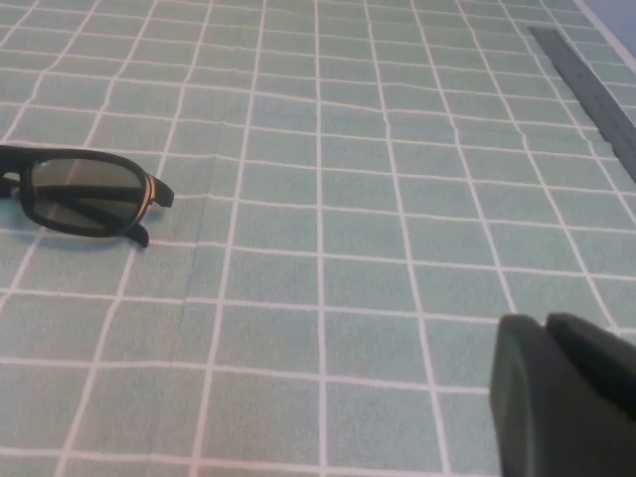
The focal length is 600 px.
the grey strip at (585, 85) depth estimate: 548mm.
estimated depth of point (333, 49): 554mm.
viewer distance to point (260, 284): 320mm.
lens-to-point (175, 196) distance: 369mm.
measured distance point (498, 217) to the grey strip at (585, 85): 242mm.
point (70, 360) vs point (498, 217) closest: Point (70, 360).
